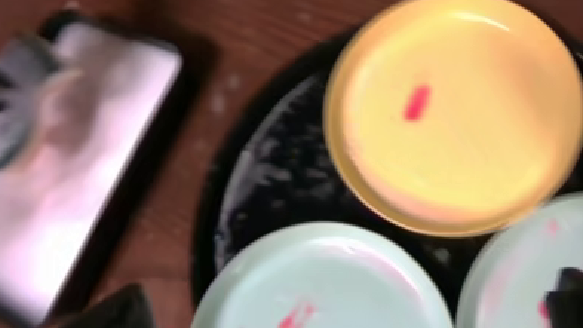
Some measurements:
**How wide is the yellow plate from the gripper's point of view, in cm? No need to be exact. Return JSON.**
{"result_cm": 19}

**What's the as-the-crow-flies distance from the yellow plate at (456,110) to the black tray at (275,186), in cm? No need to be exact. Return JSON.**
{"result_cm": 16}

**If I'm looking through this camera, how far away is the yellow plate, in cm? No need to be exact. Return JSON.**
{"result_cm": 37}

